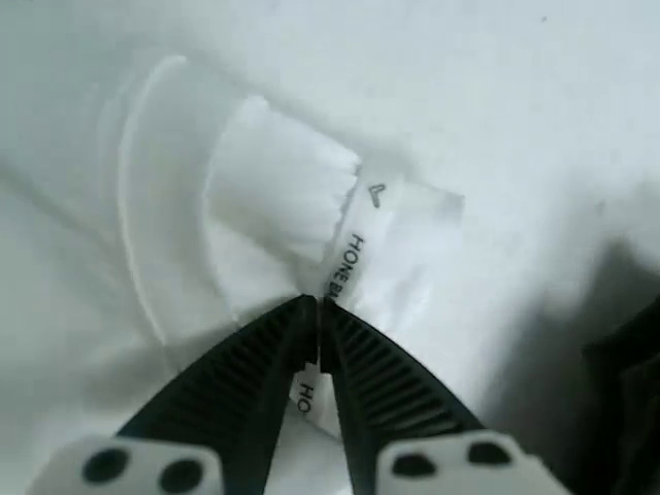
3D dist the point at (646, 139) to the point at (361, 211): 100 millimeters
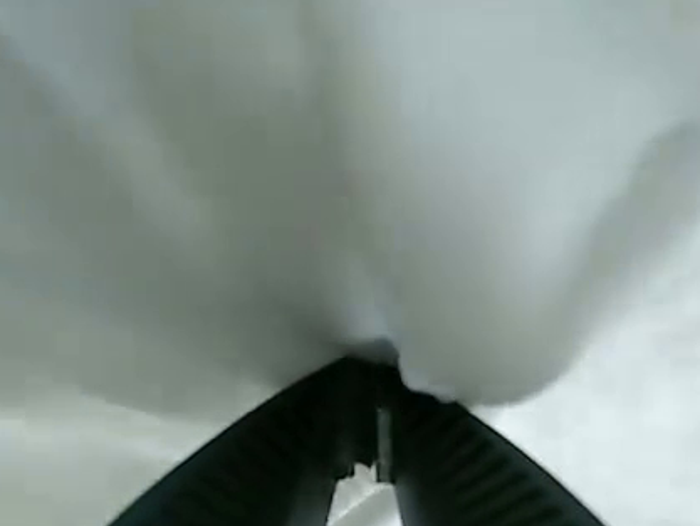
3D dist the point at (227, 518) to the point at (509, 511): 35 millimeters
